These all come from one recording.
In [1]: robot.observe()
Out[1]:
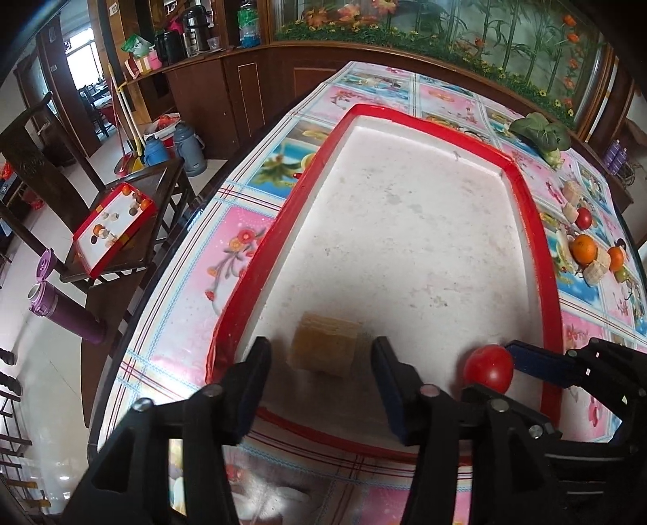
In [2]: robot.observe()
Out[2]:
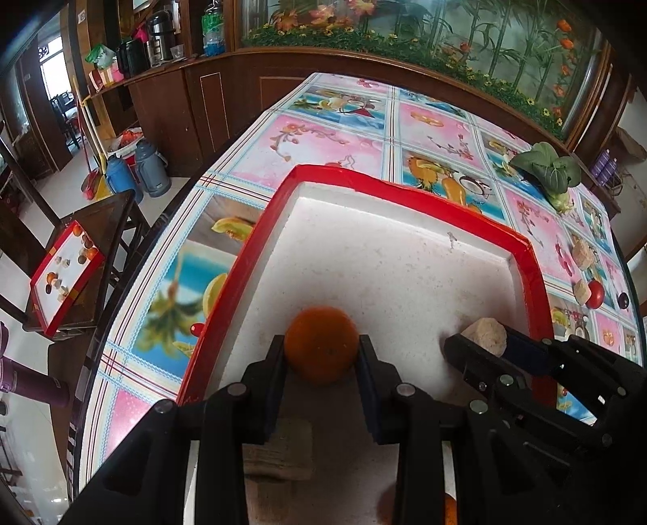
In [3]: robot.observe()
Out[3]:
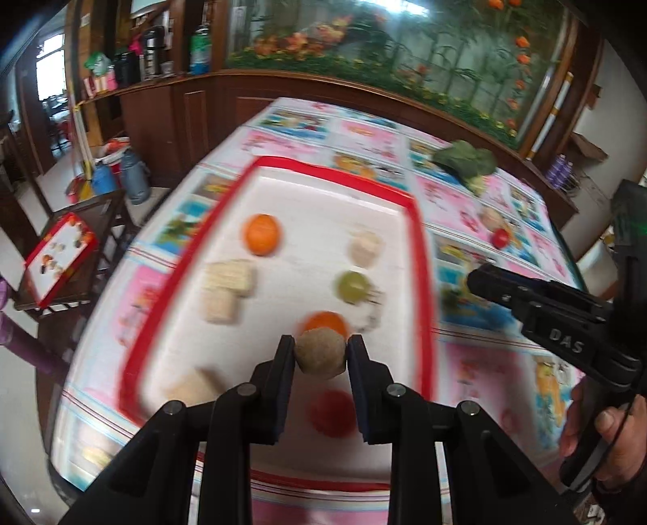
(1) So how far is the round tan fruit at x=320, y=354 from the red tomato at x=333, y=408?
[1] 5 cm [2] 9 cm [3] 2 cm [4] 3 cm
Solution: 1
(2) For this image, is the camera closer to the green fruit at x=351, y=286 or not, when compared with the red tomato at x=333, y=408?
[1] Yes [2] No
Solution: 2
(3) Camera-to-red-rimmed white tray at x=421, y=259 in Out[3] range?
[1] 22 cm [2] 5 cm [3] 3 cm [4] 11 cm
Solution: 1
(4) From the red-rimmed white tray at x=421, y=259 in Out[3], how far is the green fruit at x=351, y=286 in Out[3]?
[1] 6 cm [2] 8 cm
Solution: 2
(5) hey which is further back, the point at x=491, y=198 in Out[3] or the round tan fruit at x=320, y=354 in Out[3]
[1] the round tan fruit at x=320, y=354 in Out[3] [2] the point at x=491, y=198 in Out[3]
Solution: 2
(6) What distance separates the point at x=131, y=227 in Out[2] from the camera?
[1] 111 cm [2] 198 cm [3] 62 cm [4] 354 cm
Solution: 3
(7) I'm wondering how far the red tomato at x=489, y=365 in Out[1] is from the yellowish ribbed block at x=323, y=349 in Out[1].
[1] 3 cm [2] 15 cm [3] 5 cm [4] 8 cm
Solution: 4
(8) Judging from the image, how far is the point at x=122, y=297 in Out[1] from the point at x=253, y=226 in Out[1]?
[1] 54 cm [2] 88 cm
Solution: 1
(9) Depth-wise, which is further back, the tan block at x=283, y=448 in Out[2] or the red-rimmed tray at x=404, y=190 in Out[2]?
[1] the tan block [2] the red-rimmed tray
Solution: 2
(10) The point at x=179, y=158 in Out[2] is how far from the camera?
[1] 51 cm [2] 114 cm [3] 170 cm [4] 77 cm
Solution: 2
